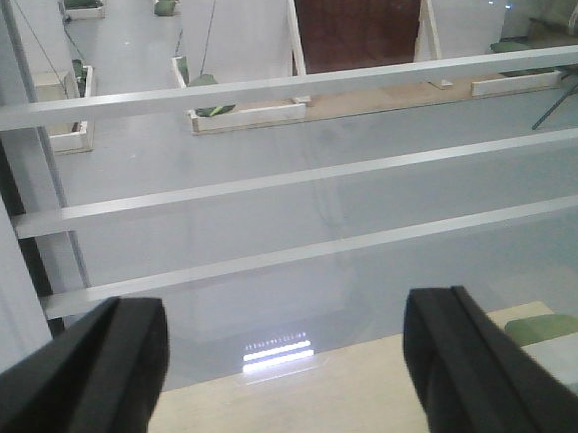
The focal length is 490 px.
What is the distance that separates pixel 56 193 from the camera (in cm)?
30.3

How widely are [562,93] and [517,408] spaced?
35.9 cm

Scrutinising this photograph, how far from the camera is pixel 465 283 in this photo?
45.4 cm

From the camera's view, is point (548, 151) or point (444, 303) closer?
point (444, 303)

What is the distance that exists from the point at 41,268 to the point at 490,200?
34.1cm

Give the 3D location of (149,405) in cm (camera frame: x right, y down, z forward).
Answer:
(-2.8, 3.8, 10.3)

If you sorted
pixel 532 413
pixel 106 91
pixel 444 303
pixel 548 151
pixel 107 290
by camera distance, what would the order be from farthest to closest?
1. pixel 548 151
2. pixel 107 290
3. pixel 106 91
4. pixel 444 303
5. pixel 532 413

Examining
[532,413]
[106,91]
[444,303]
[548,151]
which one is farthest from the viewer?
[548,151]

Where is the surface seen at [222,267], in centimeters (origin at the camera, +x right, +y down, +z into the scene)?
(-4.9, 3.8, 37.0)

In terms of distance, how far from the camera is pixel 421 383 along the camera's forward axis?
0.104m

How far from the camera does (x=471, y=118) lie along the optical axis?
14.23 inches

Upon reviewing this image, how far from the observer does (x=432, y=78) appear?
1.091 ft

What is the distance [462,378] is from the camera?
0.285 ft

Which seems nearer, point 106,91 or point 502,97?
point 106,91

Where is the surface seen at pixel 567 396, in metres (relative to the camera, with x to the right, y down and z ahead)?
(0.045, 0.029, 0.082)

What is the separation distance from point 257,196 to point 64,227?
0.125 metres

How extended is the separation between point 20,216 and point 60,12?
0.125 m

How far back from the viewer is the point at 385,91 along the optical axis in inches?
12.93

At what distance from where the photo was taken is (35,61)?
0.900 feet

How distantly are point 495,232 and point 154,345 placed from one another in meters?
0.385

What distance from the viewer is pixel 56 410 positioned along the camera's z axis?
0.080 meters

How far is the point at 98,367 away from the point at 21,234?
0.823 ft

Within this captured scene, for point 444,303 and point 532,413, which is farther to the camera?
point 444,303
